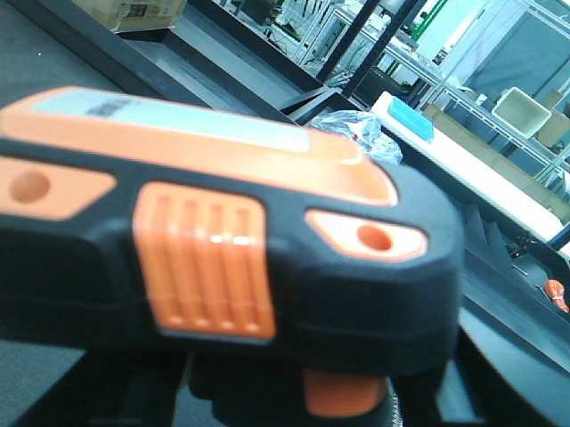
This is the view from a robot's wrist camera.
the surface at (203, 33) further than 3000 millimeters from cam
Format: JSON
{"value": false}
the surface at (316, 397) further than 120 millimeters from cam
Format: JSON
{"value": false}
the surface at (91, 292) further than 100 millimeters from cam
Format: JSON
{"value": false}
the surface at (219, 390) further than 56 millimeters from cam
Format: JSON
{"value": true}
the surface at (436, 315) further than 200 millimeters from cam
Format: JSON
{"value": false}
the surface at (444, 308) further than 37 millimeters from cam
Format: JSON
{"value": true}
